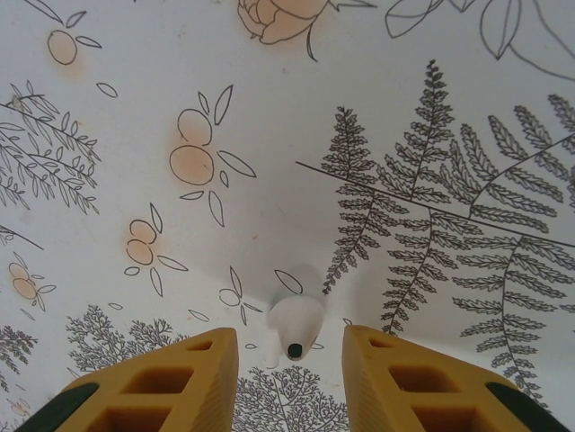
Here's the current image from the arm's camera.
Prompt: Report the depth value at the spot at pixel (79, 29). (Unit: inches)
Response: 3.3

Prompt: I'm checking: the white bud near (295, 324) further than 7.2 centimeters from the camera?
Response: Yes.

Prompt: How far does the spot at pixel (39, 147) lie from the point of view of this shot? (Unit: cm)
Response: 10.4

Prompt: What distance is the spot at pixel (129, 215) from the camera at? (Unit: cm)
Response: 10.5

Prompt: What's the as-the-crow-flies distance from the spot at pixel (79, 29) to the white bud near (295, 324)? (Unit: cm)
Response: 9.1

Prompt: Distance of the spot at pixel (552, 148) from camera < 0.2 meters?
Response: Yes.

